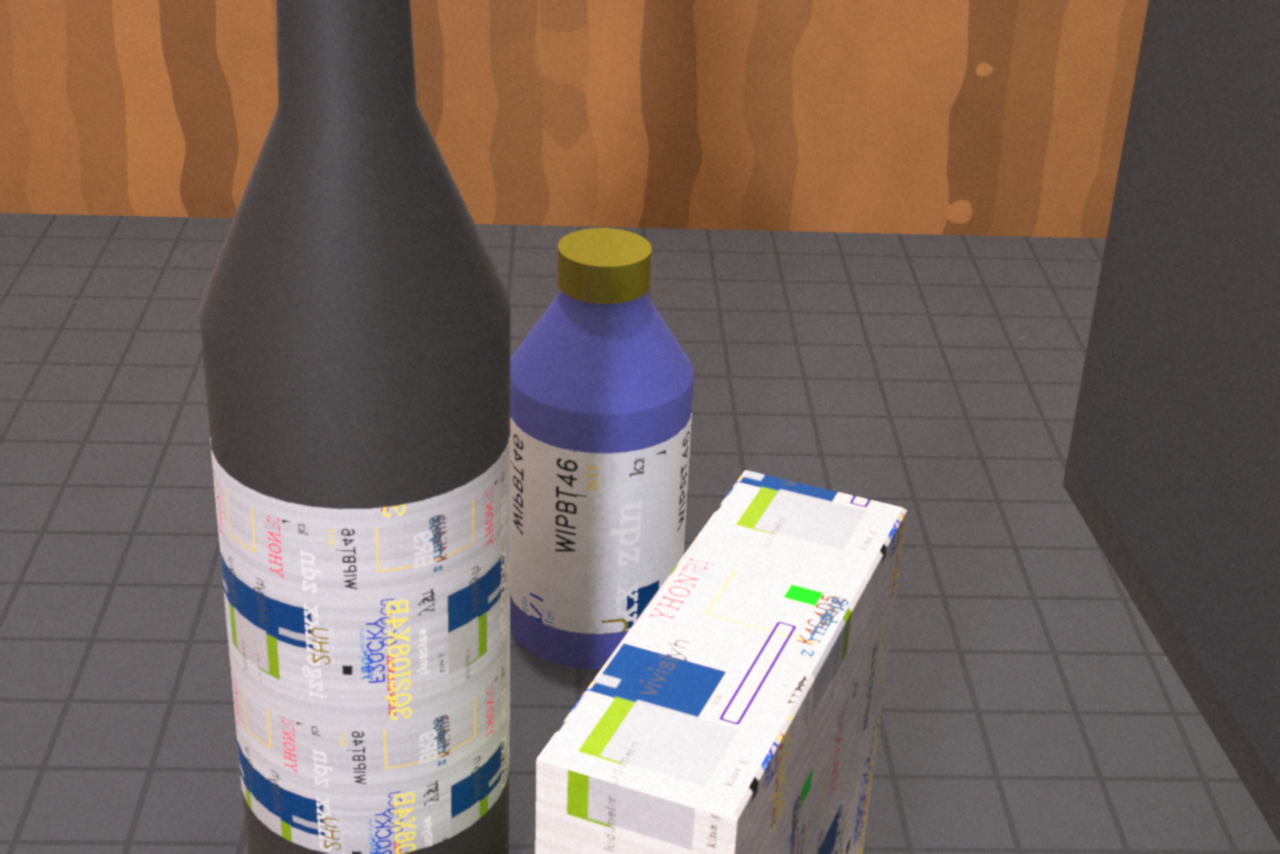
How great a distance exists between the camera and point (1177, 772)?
1.964ft

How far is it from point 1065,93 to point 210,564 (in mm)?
502

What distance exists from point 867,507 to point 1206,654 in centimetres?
10.1

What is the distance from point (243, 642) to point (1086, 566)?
0.35 m

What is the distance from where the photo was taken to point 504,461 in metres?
0.47

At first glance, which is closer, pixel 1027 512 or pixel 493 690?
pixel 493 690

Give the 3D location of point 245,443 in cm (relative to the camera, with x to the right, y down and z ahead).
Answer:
(-9.4, 0.4, 44.0)

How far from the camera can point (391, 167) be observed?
1.378ft

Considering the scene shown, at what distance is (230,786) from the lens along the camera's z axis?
0.58 meters

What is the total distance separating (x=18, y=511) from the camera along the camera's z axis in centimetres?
70.7

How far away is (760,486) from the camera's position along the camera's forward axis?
14.83 inches

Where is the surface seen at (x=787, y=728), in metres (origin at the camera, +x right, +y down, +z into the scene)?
(0.025, 0.051, 0.311)

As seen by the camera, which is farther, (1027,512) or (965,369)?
(965,369)

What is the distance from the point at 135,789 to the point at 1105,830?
0.990ft

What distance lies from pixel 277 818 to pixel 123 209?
0.53 m

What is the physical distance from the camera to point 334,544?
44.4 cm

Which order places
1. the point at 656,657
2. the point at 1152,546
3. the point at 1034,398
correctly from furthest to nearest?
1. the point at 1034,398
2. the point at 1152,546
3. the point at 656,657

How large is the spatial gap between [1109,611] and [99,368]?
44.0 centimetres

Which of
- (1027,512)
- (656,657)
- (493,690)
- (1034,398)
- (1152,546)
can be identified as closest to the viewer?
(656,657)

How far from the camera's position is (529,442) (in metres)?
0.60

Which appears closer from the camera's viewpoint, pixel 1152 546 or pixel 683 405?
pixel 1152 546

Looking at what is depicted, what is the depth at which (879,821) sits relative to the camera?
0.57m

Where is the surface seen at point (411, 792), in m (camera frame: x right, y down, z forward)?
(-0.060, 0.096, 0.487)
